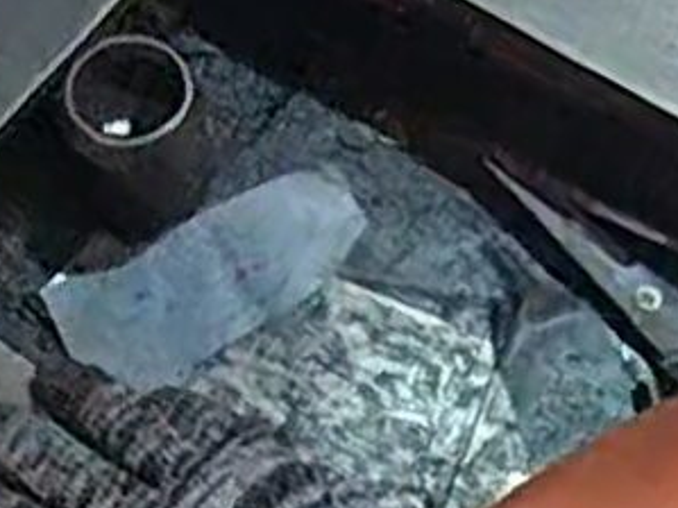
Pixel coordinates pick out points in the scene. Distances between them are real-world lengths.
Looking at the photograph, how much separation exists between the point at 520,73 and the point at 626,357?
0.435ft

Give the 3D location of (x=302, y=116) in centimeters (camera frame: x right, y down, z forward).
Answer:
(-1.8, -6.6, 66.2)

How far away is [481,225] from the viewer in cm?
64.0

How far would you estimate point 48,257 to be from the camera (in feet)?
2.082

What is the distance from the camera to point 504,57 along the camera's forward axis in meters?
0.611

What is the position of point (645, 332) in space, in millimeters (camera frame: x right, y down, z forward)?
(134, 34, 614)

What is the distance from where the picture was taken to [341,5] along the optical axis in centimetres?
64.8

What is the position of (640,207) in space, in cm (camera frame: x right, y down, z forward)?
(13.6, -2.1, 63.3)

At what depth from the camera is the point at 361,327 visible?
0.617 metres

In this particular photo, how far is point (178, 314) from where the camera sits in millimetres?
615

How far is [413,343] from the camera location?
0.616 m

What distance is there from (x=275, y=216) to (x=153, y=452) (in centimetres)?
17.9

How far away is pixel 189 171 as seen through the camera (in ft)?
2.151

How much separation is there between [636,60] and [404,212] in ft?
0.418

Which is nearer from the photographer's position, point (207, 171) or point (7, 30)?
point (7, 30)

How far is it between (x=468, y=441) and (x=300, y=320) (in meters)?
0.090

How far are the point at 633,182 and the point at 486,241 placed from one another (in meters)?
0.070

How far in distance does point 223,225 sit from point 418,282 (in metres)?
0.093

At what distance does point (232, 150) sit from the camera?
65.9 cm

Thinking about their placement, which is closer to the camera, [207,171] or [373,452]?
[373,452]
